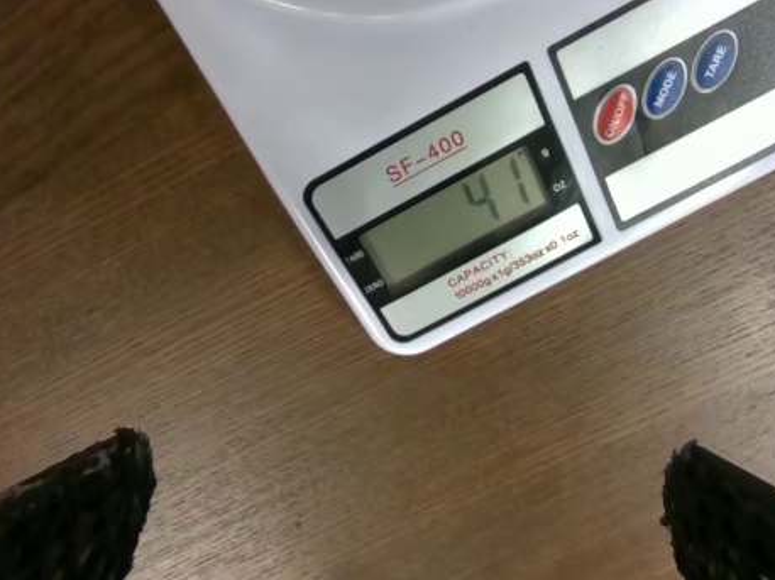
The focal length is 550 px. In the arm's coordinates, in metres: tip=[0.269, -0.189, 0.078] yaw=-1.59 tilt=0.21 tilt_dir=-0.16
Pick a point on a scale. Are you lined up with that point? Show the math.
Scale: pixel (494, 117)
Going straight down, the gripper lands at: (409, 331)
Offset right in the image ≈ 0.022 m
Offset up in the image ≈ 0.061 m
Image right, in the arm's axes = (cos(yaw), sin(yaw)) = (cos(-1.59), sin(-1.59)) = (-0.019, -1.000)
Image up, in the arm's axes = (-sin(yaw), cos(yaw)) = (1.000, -0.019)
Move = offset right * image right + offset up * image up = 0.022 * (-0.019, -1.000) + 0.061 * (1.000, -0.019) = (0.061, -0.023) m
Goal = tip + move = (0.269, -0.189) + (0.061, -0.023) = (0.330, -0.212) m
Length of the move = sqrt(0.061^2 + (-0.023)^2) = 0.065 m
Lined up (within 0.02 m)? 0.065 >= 0.02, so no
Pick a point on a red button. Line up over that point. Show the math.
Red button: pixel (615, 114)
Going straight down, the gripper lands at: (409, 331)
Offset right in the image ≈ 0.055 m
Offset up in the image ≈ 0.063 m
Image right, in the arm's axes = (cos(yaw), sin(yaw)) = (cos(-1.59), sin(-1.59)) = (-0.019, -1.000)
Image up, in the arm's axes = (-sin(yaw), cos(yaw)) = (1.000, -0.019)
Move = offset right * image right + offset up * image up = 0.055 * (-0.019, -1.000) + 0.063 * (1.000, -0.019) = (0.062, -0.056) m
Goal = tip + move = (0.269, -0.189) + (0.062, -0.056) = (0.331, -0.245) m
Length of the move = sqrt(0.062^2 + (-0.056)^2) = 0.084 m
Lined up to begin with (within 0.02 m)? 0.084 >= 0.02, so no
